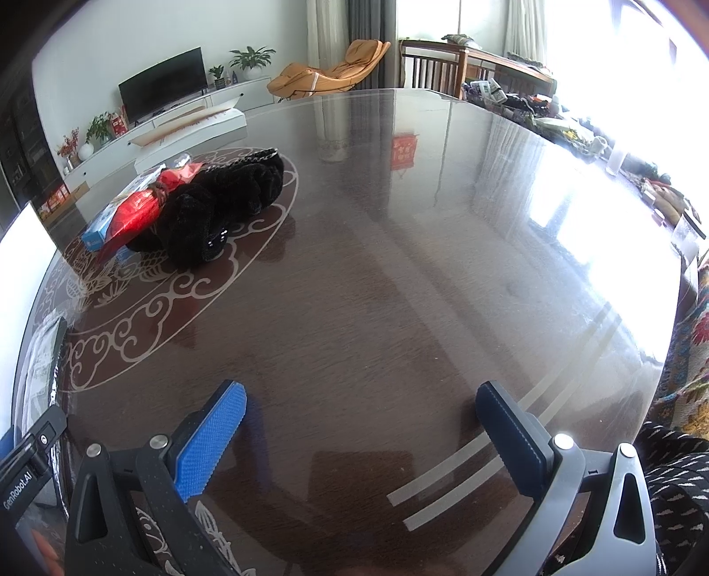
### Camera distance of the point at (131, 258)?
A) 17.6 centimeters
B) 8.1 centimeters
A) 17.6 centimeters

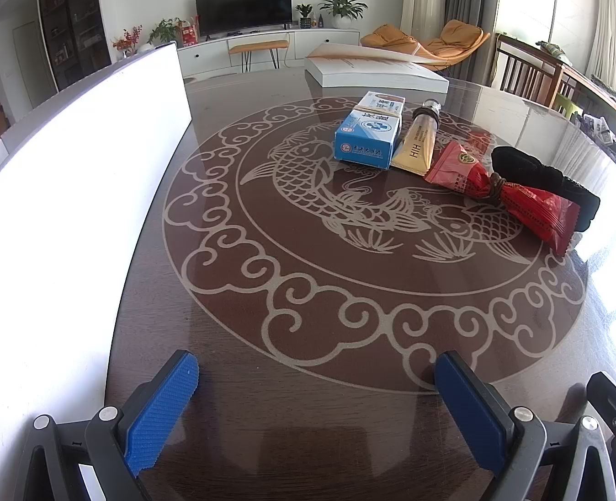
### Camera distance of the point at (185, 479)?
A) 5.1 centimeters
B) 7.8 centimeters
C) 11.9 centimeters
B) 7.8 centimeters

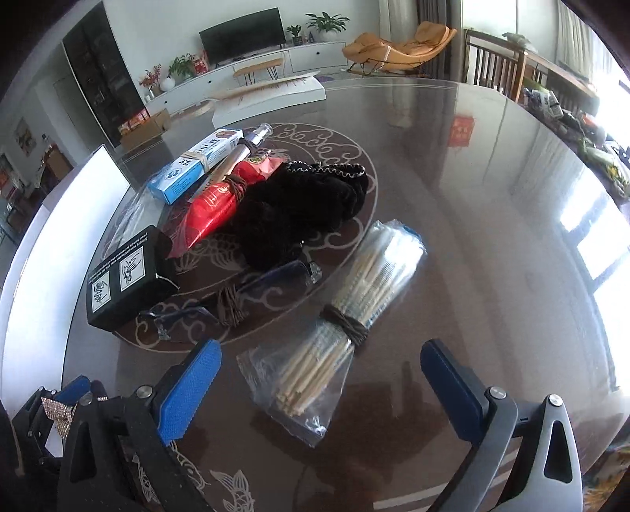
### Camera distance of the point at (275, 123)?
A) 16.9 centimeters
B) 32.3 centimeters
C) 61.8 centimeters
B) 32.3 centimeters

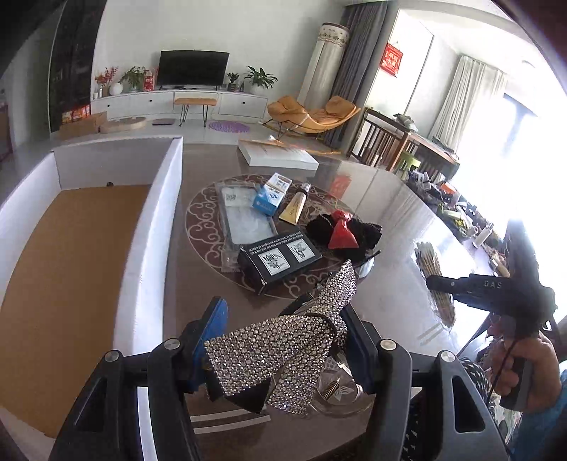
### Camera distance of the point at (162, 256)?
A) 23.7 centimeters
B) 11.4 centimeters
A) 23.7 centimeters

